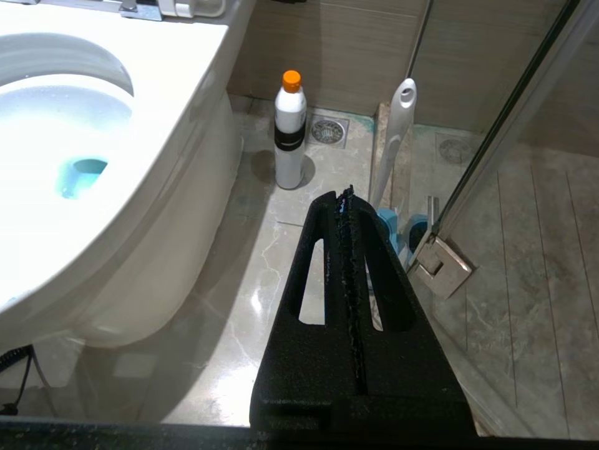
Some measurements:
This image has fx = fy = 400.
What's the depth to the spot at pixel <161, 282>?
Depth: 26.4 inches.
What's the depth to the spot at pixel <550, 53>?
Depth: 9.7 inches.
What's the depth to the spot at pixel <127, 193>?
Depth: 15.2 inches.
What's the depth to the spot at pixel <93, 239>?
Depth: 14.0 inches.
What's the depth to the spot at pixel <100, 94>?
Depth: 21.9 inches.
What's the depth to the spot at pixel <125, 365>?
Depth: 27.3 inches.
